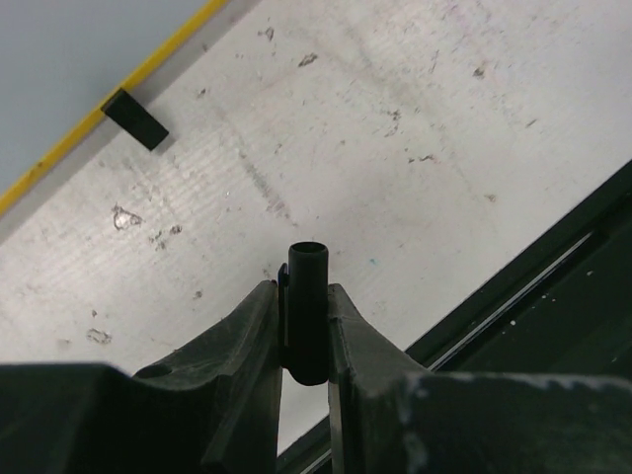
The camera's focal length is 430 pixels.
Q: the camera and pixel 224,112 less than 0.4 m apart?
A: Yes.
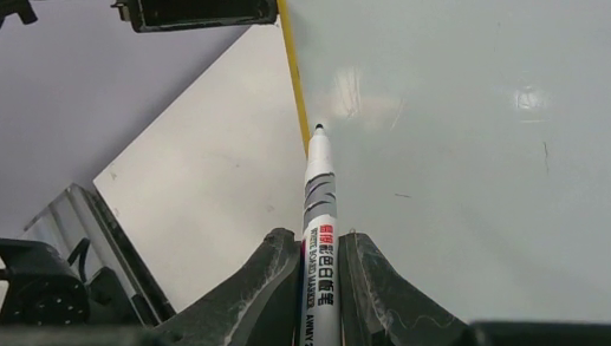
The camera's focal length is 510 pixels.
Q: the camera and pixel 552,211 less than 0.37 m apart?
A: Yes.
